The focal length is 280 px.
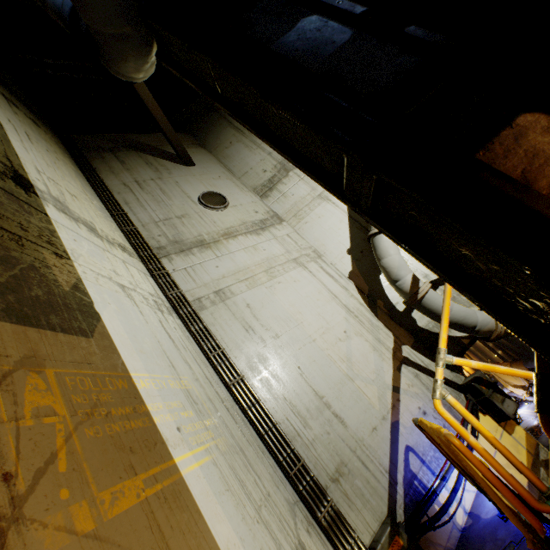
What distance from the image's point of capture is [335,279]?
674 cm

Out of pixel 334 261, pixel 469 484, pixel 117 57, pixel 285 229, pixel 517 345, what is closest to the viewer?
pixel 117 57

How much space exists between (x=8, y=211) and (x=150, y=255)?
2.91 metres

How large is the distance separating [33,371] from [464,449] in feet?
12.4

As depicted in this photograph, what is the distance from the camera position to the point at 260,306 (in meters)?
5.55

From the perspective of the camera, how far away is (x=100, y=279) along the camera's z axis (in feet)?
10.8

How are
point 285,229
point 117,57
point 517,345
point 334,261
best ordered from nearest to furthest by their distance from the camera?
point 117,57, point 334,261, point 285,229, point 517,345

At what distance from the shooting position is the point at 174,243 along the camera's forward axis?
240 inches

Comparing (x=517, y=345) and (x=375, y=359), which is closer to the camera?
(x=375, y=359)

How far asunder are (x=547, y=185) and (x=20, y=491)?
2.37 m

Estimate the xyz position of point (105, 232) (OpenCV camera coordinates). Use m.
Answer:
(-3.00, -0.75, 4.86)

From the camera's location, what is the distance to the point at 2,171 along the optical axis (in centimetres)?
320

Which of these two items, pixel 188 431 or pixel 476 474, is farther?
pixel 476 474

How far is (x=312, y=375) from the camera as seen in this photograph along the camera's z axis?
15.8ft

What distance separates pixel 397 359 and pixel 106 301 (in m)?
5.23

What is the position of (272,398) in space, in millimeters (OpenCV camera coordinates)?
(-34, 1953, 4355)

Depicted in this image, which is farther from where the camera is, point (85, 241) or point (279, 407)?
point (279, 407)

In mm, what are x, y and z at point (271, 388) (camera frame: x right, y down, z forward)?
(-63, 1833, 4461)

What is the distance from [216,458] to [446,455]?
3.25 metres

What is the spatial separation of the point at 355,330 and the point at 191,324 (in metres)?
3.32

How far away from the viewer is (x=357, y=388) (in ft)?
16.0

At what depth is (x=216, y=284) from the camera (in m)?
5.63

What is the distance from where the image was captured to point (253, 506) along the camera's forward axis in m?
2.52
